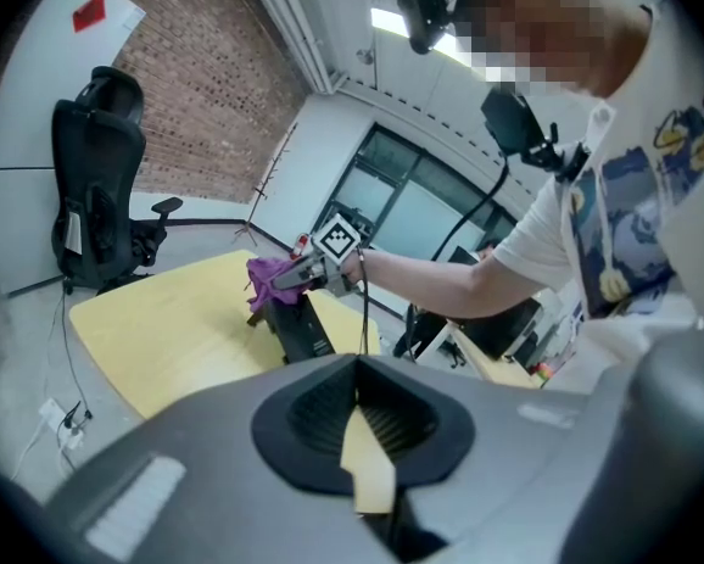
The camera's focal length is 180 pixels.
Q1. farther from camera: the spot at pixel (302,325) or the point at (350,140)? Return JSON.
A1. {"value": "point at (350,140)"}

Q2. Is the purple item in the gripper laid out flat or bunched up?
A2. It is bunched up.

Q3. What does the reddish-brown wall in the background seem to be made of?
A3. It seems to be made of bricks.

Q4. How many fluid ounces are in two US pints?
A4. There are 32 US fluid ounces in two US pints.

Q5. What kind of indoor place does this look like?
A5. An office or workshop room

